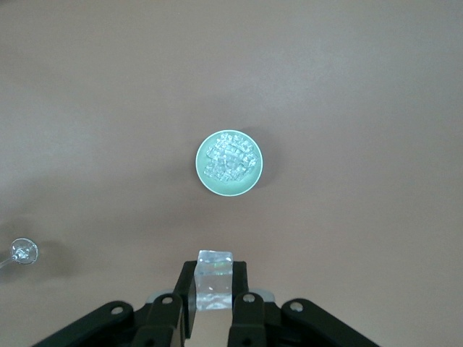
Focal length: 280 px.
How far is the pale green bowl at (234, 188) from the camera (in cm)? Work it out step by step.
True size ≈ 13.9 cm
Opposite edges: (228, 129), (228, 196)
Size in the image = 196 - 129 = 67 px
Distance = focal length × true size / size in the image = 280 × 13.9 / 67 = 58.1 cm
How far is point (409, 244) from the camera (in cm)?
63.1
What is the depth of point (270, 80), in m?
0.578
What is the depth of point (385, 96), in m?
0.571
